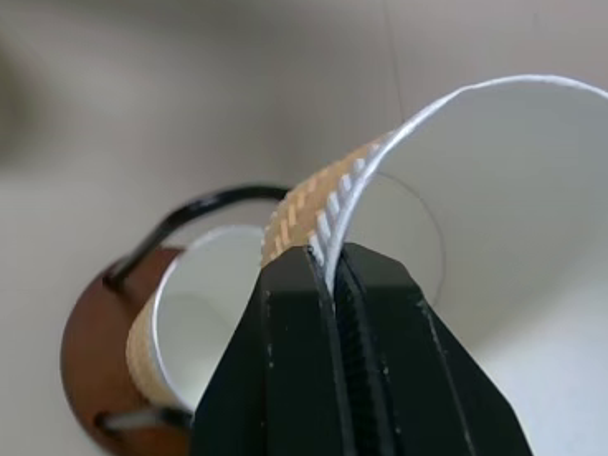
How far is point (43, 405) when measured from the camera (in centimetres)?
28.6

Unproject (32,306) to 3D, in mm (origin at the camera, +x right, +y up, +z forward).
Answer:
(-126, -36, 295)

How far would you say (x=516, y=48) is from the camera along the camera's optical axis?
1.691 feet

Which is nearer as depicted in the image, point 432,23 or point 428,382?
point 428,382

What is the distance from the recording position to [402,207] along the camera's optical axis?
16.0cm

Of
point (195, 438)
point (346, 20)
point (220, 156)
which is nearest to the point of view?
point (195, 438)

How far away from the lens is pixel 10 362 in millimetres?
284

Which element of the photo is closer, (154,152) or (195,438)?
(195,438)

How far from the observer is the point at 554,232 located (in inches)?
5.06

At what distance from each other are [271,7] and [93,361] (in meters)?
0.247

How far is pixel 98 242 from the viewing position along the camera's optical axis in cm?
31.8

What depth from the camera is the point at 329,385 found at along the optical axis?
0.065 meters

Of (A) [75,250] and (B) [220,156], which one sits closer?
(A) [75,250]

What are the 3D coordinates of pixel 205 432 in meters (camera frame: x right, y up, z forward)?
(-0.010, -0.020, 0.065)

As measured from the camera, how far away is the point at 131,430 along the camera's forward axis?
0.294m

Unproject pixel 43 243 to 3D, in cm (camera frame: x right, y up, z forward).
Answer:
(-12.5, -0.8, 30.5)

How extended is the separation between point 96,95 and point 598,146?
0.288m

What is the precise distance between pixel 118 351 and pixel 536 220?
224mm

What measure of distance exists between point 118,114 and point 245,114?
7.6 cm

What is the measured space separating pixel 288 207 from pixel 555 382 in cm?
6.0

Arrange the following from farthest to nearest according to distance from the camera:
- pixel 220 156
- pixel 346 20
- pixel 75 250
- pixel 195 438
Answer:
pixel 346 20
pixel 220 156
pixel 75 250
pixel 195 438

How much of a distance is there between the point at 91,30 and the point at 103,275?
0.139 meters

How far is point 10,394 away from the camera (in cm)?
28.1
